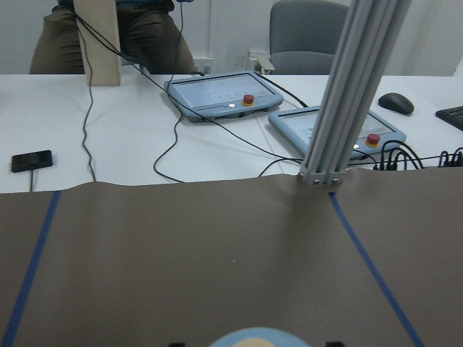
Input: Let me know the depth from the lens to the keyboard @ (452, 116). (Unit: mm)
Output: 977mm
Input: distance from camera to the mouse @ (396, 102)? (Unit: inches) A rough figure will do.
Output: 39in
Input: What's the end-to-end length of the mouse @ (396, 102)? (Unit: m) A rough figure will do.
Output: 0.10m
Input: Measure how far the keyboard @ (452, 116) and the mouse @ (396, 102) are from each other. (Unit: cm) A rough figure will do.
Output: 16cm
